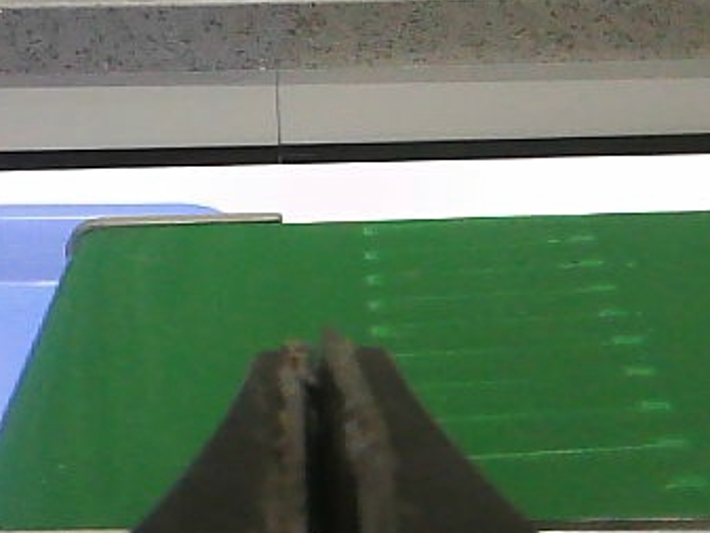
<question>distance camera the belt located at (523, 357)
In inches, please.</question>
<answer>12.3 inches.</answer>
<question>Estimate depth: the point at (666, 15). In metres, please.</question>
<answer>0.533 metres.</answer>
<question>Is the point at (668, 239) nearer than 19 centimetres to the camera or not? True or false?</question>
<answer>False.</answer>
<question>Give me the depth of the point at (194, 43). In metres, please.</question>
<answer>0.537 metres.</answer>
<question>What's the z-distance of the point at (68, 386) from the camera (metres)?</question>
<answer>0.302 metres.</answer>
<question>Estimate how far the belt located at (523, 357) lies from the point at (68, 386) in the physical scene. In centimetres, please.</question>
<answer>13.3 centimetres.</answer>
